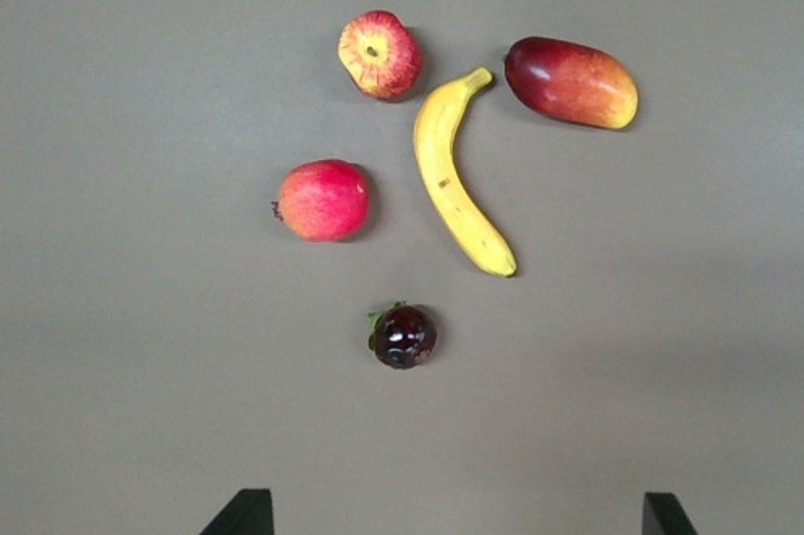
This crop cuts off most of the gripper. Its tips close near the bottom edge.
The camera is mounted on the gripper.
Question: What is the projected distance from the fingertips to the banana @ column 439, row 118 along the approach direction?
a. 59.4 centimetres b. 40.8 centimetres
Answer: b

